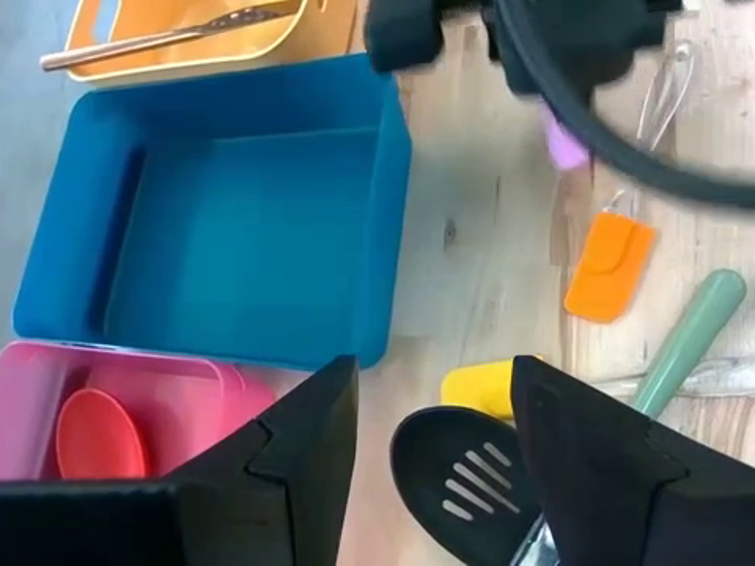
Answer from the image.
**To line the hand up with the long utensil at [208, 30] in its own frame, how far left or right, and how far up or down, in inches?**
The alignment correction needed for the long utensil at [208, 30] in the gripper's own frame is 5.8 in to the left and 4.2 in up.

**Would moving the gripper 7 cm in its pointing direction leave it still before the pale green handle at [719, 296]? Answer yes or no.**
yes

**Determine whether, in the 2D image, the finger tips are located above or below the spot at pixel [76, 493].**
The finger tips appear above the spot at pixel [76, 493] in the 2D image.

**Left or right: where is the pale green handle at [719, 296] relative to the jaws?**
I'm going with right.

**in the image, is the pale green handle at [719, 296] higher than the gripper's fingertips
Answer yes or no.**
Yes.

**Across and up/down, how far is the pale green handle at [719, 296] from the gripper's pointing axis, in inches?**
It's 6.1 in to the right and 1.4 in down in the gripper's frame.

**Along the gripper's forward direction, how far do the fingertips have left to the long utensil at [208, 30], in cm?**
I'd say 32.2 cm.

